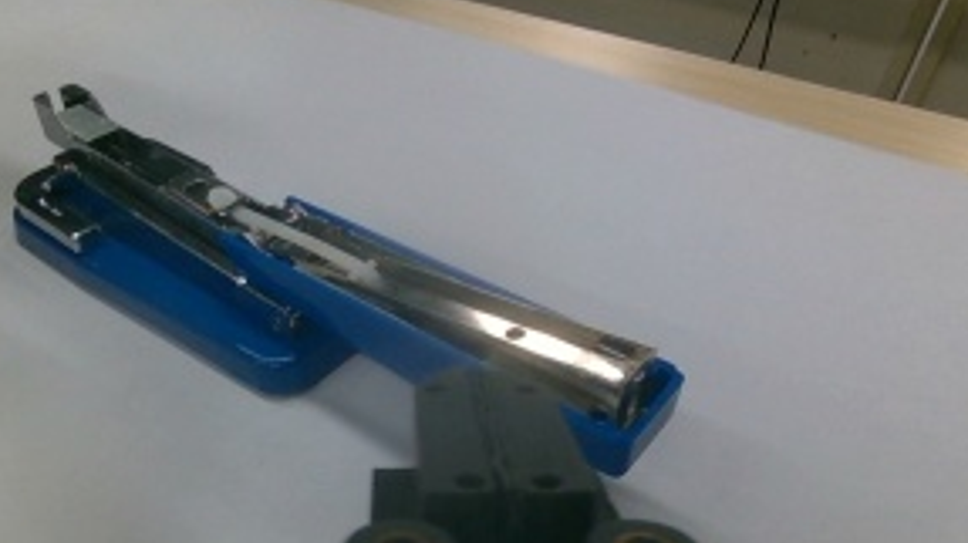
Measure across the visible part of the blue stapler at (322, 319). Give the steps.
True span ~ 4.5 cm
Opposite edges: (289, 394), (363, 231)
Apparent span = sqrt((363 - 289)**2 + (394 - 231)**2) = 179 px
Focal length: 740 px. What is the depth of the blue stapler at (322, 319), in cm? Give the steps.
Distance = focal length * true span / apparent span = 740 * 4.5 / 179 = 18.6 cm
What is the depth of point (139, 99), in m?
0.319
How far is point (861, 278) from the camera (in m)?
0.218
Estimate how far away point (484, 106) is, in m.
0.305
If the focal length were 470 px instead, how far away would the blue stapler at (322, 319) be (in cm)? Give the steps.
Distance = focal length * true span / apparent span = 470 * 4.5 / 179 = 11.8 cm
